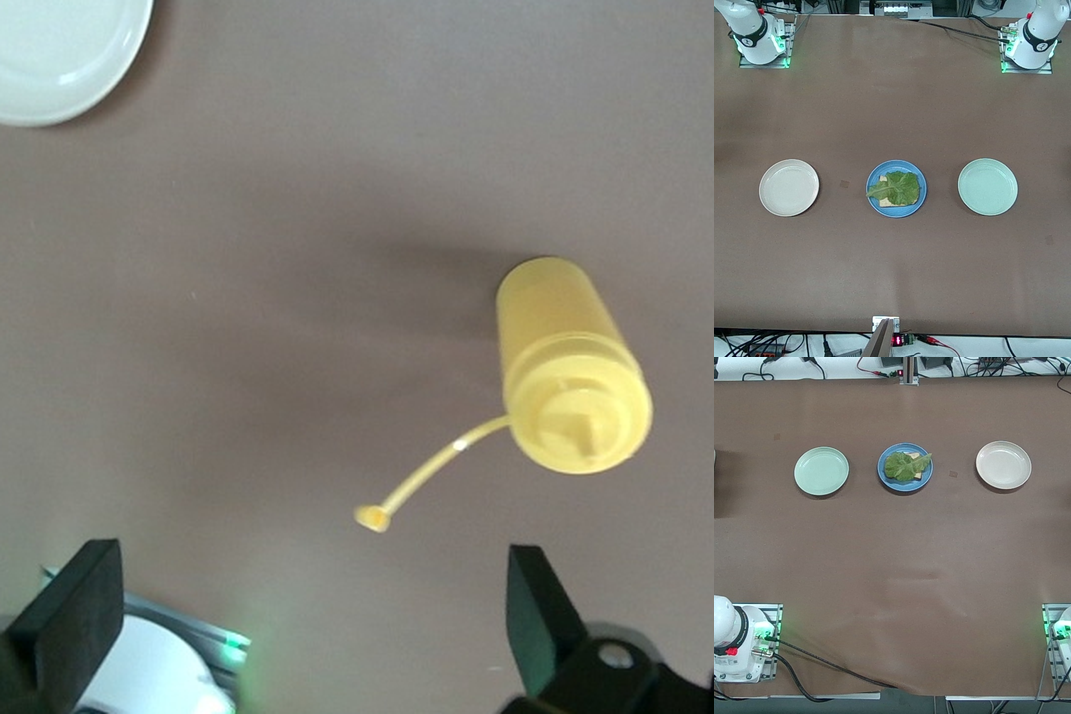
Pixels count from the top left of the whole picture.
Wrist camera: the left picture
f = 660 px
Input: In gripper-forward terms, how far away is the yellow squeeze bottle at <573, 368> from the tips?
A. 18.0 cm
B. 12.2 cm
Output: B
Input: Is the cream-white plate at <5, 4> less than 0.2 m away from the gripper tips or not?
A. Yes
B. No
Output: B
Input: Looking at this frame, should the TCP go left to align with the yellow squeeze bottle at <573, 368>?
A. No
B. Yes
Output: A
